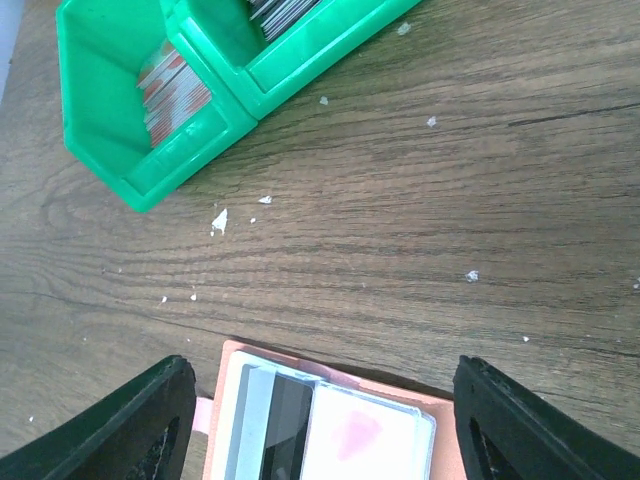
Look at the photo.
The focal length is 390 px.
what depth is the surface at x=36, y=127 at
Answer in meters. approximately 0.491 m
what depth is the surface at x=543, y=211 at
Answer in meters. approximately 0.175 m
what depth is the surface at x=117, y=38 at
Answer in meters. approximately 0.331 m
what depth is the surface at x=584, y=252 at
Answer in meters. approximately 0.164 m
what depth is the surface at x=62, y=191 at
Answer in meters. approximately 0.422 m
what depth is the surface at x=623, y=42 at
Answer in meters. approximately 0.171 m
